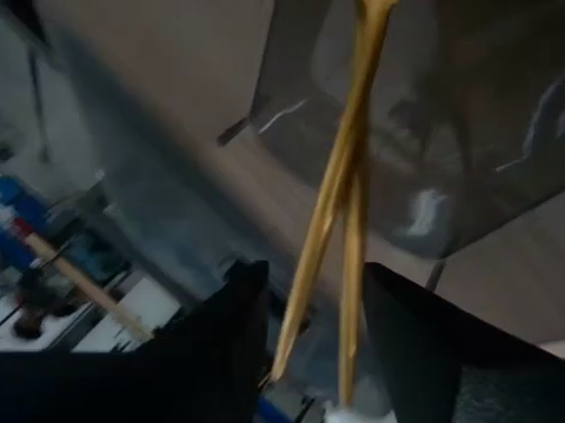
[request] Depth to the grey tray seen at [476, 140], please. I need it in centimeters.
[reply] Roughly 13.1 centimeters from the viewpoint.
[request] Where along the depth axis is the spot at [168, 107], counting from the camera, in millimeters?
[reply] Roughly 238 millimeters from the viewpoint.
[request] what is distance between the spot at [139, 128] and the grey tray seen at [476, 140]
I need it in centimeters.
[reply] Roughly 23.3 centimeters in a straight line.
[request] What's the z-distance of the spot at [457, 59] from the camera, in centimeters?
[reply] Roughly 11.6 centimeters.
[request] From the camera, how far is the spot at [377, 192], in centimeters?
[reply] About 17.9 centimeters from the camera.
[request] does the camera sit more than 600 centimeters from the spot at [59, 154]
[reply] nope
